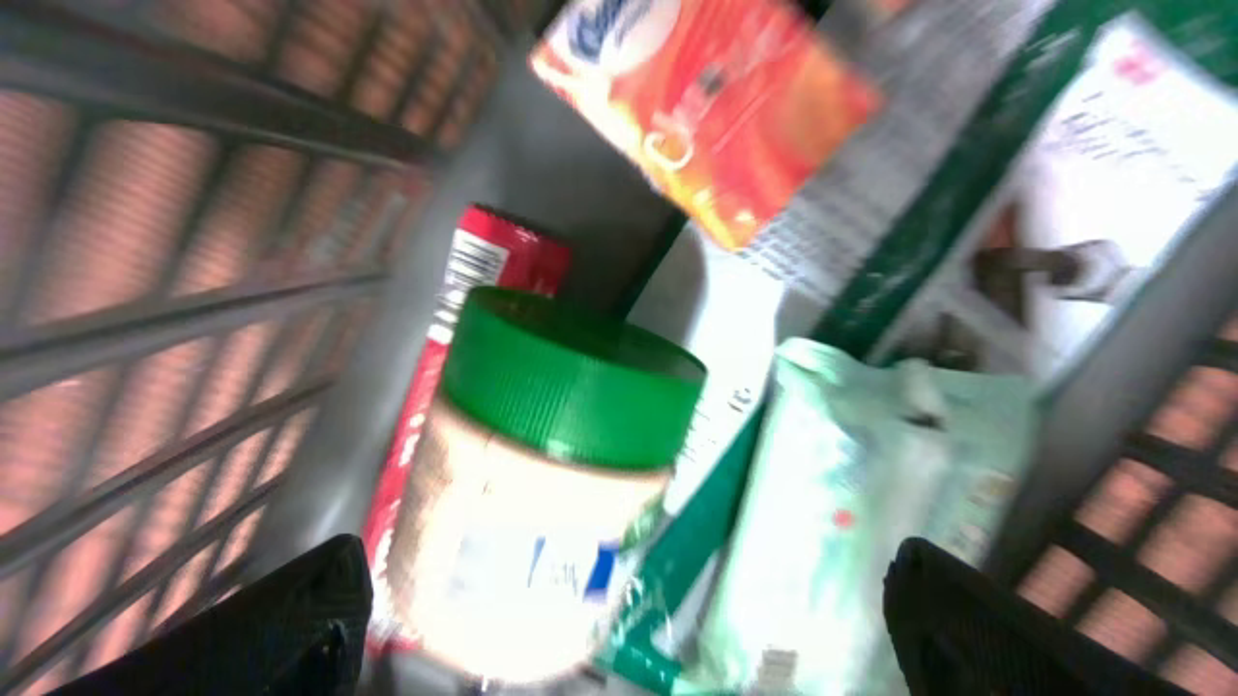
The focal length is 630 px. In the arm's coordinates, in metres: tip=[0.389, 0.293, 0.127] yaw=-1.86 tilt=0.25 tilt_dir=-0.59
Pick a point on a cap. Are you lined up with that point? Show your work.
Cap: pixel (565, 377)
Where the gripper would land: (604, 457)
Error right in the picture: about -0.009 m
Error up in the picture: about 0.018 m
Picture right, in the arm's axes = (cos(yaw), sin(yaw)) = (cos(-1.86), sin(-1.86)) = (-0.285, -0.958)
Picture up, in the arm's axes = (-sin(yaw), cos(yaw)) = (0.958, -0.285)
Move = error right * picture right + error up * picture up = -0.009 * (-0.285, -0.958) + 0.018 * (0.958, -0.285) = (0.020, 0.003) m
Goal = tip + move = (0.389, 0.293) + (0.020, 0.003) = (0.409, 0.296) m
Distance to move = sqrt(0.020^2 + 0.003^2) = 0.02022 m
Lined up (within 0.02 m)? 0.02022 >= 0.02, so no
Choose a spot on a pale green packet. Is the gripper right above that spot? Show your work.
Pale green packet: pixel (892, 447)
Where the gripper would land: (604, 457)
Error right in the picture: about 0.083 m
Error up in the picture: about -0.011 m
Picture right, in the arm's axes = (cos(yaw), sin(yaw)) = (cos(-1.86), sin(-1.86)) = (-0.285, -0.958)
Picture up, in the arm's axes = (-sin(yaw), cos(yaw)) = (0.958, -0.285)
Move = error right * picture right + error up * picture up = 0.083 * (-0.285, -0.958) + (-0.011) * (0.958, -0.285) = (-0.034, -0.076) m
Goal = tip + move = (0.389, 0.293) + (-0.034, -0.076) = (0.355, 0.217) m
Distance to move = sqrt((-0.034)^2 + (-0.076)^2) = 0.083 m
Lined up (within 0.02 m)? 0.083 >= 0.02, so no
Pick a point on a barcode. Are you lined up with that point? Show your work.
Barcode: pixel (478, 258)
Where the gripper would land: (604, 457)
Error right in the picture: about -0.036 m
Error up in the picture: about 0.039 m
Picture right, in the arm's axes = (cos(yaw), sin(yaw)) = (cos(-1.86), sin(-1.86)) = (-0.285, -0.958)
Picture up, in the arm's axes = (-sin(yaw), cos(yaw)) = (0.958, -0.285)
Move = error right * picture right + error up * picture up = -0.036 * (-0.285, -0.958) + 0.039 * (0.958, -0.285) = (0.048, 0.023) m
Goal = tip + move = (0.389, 0.293) + (0.048, 0.023) = (0.437, 0.316) m
Distance to move = sqrt(0.048^2 + 0.023^2) = 0.053 m
Lined up (within 0.02 m)? 0.053 >= 0.02, so no
